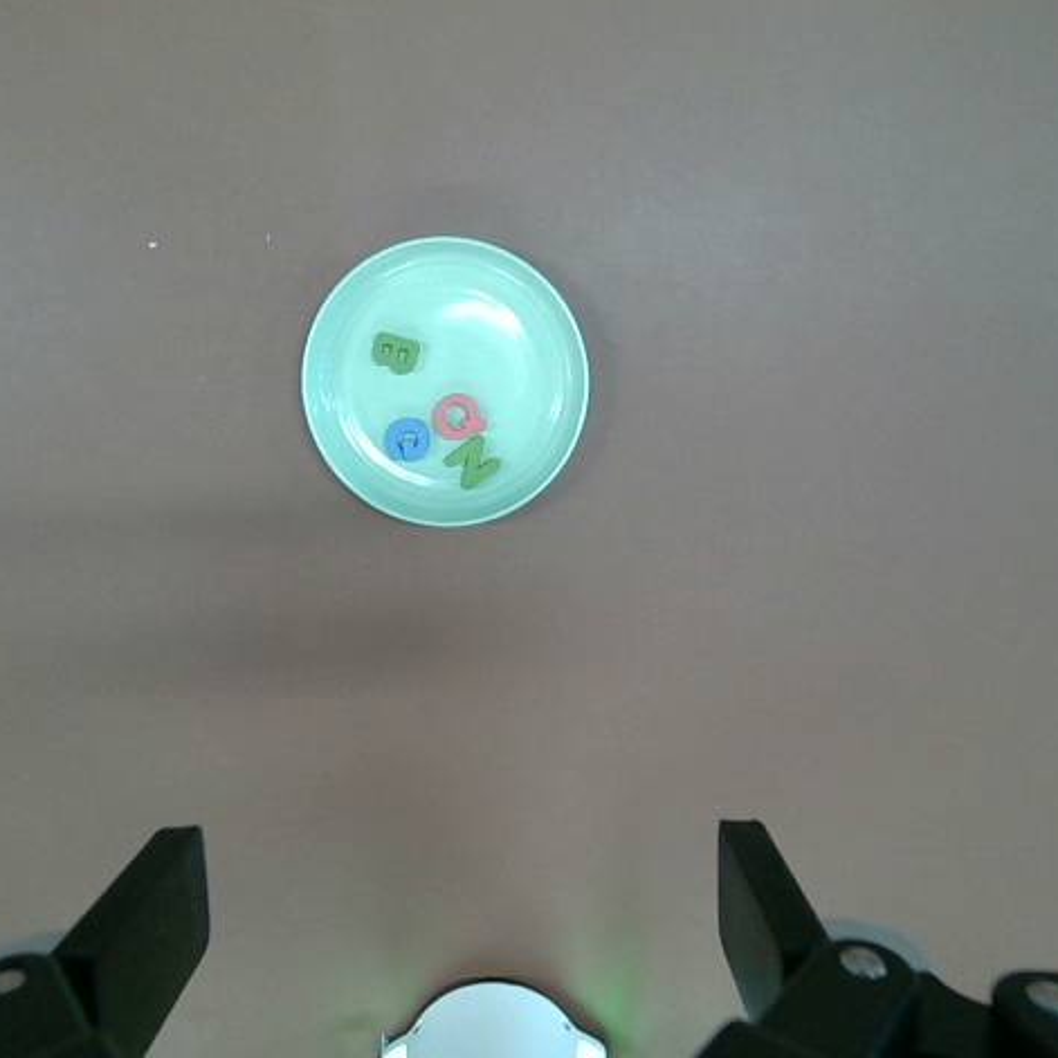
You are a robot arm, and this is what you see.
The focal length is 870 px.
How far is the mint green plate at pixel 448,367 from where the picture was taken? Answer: 61.9cm
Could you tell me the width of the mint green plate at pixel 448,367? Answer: 19.8cm
